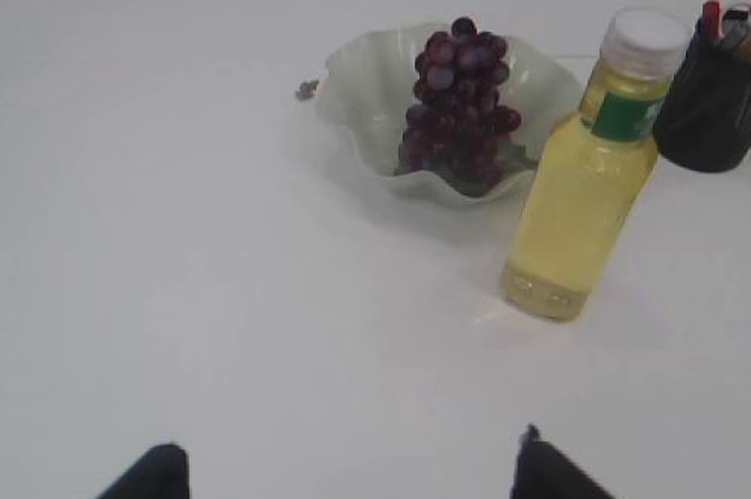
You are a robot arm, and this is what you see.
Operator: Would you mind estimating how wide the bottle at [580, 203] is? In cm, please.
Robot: 5.7cm
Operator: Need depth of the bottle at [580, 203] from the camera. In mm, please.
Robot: 433mm
